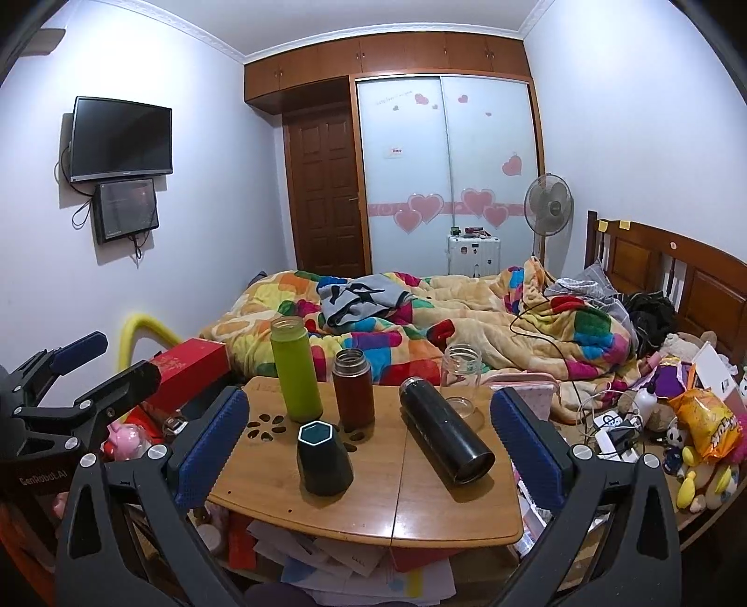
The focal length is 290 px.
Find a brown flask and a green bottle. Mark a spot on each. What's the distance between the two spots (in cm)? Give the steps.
Brown flask: pixel (354, 390), depth ~ 43.0 cm
Green bottle: pixel (295, 369), depth ~ 44.3 cm
Gap across the image ~ 9.8 cm
Depth gap = 44.3 - 43.0 = 1.3 cm
Straight-line distance = sqrt(gap across the image**2 + depth gap**2) = sqrt(9.8**2 + 1.3**2) = 9.9 cm
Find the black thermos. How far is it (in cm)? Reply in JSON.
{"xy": [446, 430], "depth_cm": 35.9}
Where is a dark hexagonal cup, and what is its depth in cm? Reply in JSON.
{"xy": [325, 458], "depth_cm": 31.6}
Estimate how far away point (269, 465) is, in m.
0.379
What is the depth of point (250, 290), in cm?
128.7
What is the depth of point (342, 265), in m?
3.212
